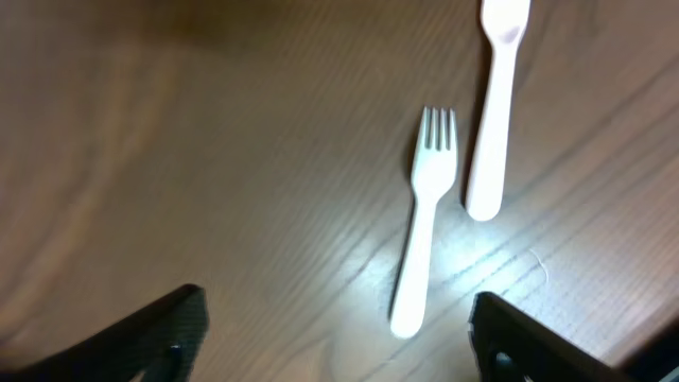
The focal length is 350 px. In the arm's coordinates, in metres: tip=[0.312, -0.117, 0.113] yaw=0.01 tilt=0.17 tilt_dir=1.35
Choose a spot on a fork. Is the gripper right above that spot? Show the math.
Fork: pixel (435, 162)
Spot straight below the gripper: (329, 190)
Gap right in the picture ≈ 0.062 m
Gap up in the picture ≈ 0.020 m
Picture right, in the arm's axes = (cos(yaw), sin(yaw)) = (cos(0.01), sin(0.01)) = (1.000, 0.010)
Picture up, in the arm's axes = (-sin(yaw), cos(yaw)) = (-0.010, 1.000)
Move = gap right × picture right + gap up × picture up = 0.062 × (1.000, 0.010) + 0.020 × (-0.010, 1.000) = (0.062, 0.021) m
Target = tip + move = (0.312, -0.117) + (0.062, 0.021) = (0.374, -0.096) m
Distance to move = √(0.062² + 0.021²) = 0.065 m
Lined up (within 0.02 m)? 0.065 ≥ 0.02, so no
